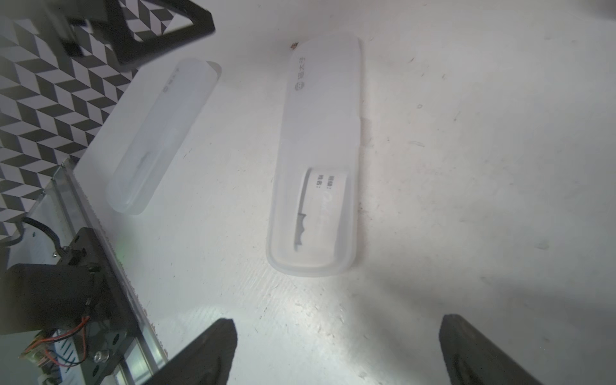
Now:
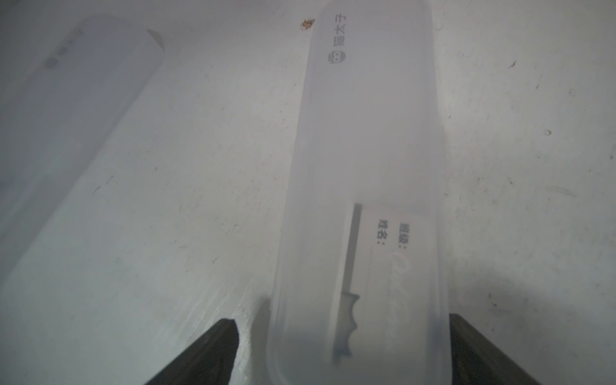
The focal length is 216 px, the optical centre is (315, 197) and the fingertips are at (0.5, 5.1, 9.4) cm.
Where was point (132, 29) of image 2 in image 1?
[203, 65]
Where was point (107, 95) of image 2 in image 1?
[188, 104]
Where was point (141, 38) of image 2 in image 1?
[207, 69]
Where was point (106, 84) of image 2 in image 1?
[188, 98]
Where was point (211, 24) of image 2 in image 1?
[244, 54]
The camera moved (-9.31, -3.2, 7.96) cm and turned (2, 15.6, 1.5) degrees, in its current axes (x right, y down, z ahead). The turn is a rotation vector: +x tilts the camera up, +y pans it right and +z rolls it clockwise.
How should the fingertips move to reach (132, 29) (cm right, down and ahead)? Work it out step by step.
In image 1: (203, 65)
Lens distortion: small, but non-square pixels can throw off triangulation
Estimated depth ≈ 18.1 cm
Right of the camera ≈ -15.4 cm
Down from the camera ≈ -13.2 cm
From the fingertips = (right, down, depth) - fingertips = (-15.4, -13.2, 18.1) - (0.5, 5.1, 9.4) = (-15.9, -18.3, 8.7) cm
If I closed now, would that point be between the fingertips? no
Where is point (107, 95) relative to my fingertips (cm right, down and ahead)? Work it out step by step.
In image 1: (188, 104)
Lens distortion: small, but non-square pixels can throw off triangulation
Estimated depth ≈ 16.7 cm
Right of the camera ≈ -16.2 cm
Down from the camera ≈ -7.4 cm
From the fingertips = (right, down, depth) - fingertips = (-16.2, -7.4, 16.7) - (0.5, 5.1, 9.4) = (-16.7, -12.5, 7.3) cm
If I closed now, would that point be between the fingertips? no
